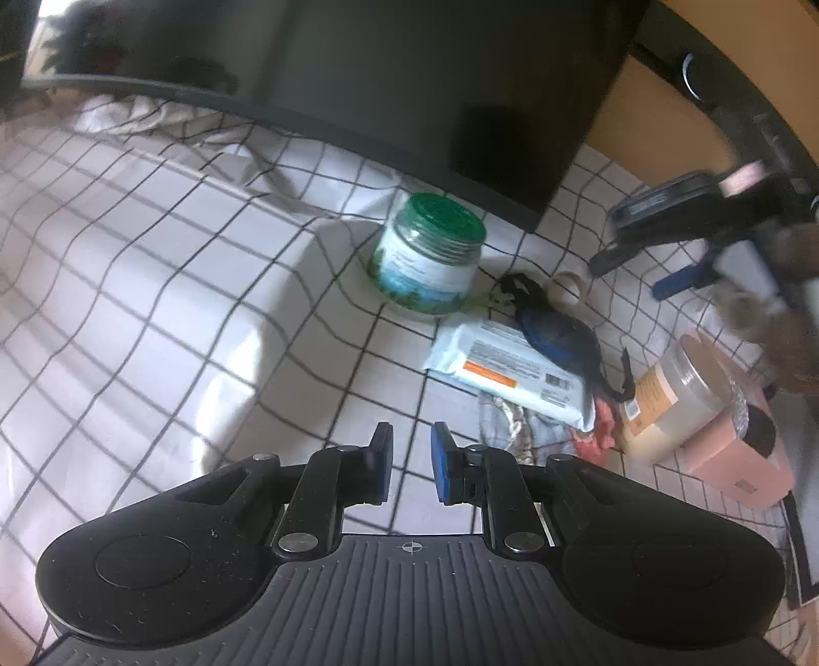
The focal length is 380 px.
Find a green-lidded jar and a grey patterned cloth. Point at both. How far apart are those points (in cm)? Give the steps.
Green-lidded jar: pixel (428, 256), depth ~ 26.4 cm
Grey patterned cloth: pixel (512, 420), depth ~ 24.9 cm
Gap in the image plane ~ 12.7 cm
Depth gap = 26.4 - 24.9 = 1.5 cm
Straight-line distance = sqrt(gap in the image plane**2 + depth gap**2) = sqrt(12.7**2 + 1.5**2) = 12.8 cm
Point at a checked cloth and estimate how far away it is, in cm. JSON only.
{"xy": [154, 287], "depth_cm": 19.2}
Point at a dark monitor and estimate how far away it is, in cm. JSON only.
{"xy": [410, 77], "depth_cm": 24.5}
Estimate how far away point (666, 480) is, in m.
0.288
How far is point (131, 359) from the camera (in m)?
0.179
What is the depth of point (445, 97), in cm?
25.1
